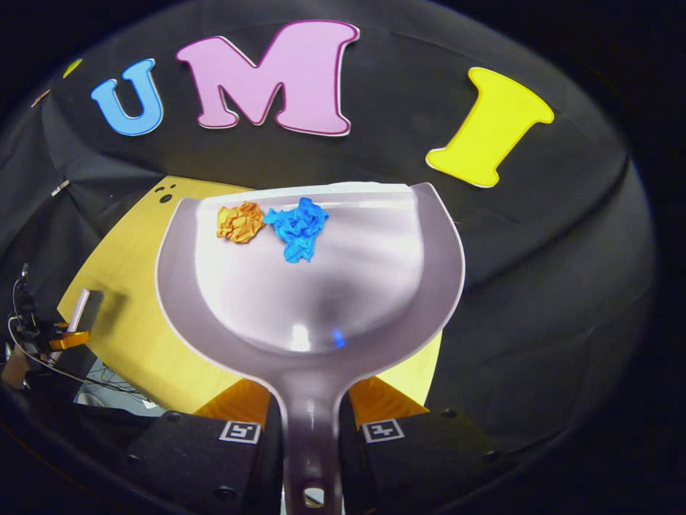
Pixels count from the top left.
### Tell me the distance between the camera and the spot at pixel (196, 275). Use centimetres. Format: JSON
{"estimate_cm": 15.2}

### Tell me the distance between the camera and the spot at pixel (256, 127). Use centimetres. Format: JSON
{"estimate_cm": 37.9}

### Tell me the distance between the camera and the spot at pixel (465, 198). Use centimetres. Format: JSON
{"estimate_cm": 41.5}

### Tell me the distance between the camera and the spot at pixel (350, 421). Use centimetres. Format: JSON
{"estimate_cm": 7.4}

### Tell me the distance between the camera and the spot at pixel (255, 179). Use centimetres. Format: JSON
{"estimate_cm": 57.3}

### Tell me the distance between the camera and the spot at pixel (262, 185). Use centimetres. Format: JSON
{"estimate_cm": 59.5}

